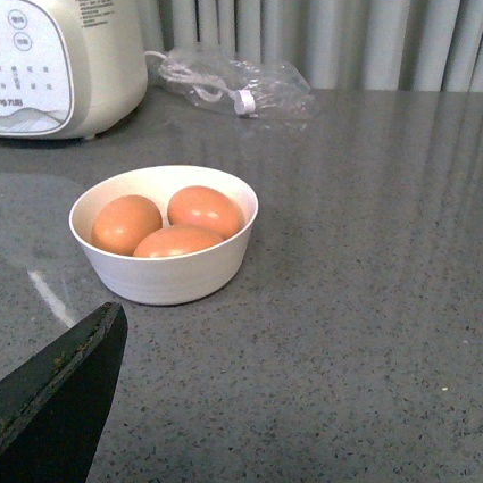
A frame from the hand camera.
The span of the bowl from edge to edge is 10.5 cm.
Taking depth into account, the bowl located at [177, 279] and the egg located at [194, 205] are 6.6 cm apart.
